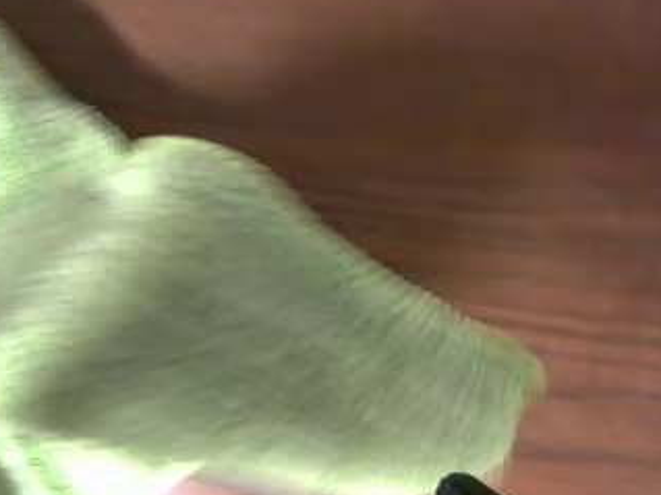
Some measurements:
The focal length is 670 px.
<question>What's the depth to the surface at 13,67?</question>
<answer>I'd estimate 7.2 inches.</answer>
<question>What's the as-the-crow-flies distance from the surface at 620,353 to the surface at 552,9?</question>
<answer>It comes to 3.7 inches.</answer>
<question>For the log: distance between the surface at 13,67 and the surface at 521,206?</question>
<answer>5.8 inches or so.</answer>
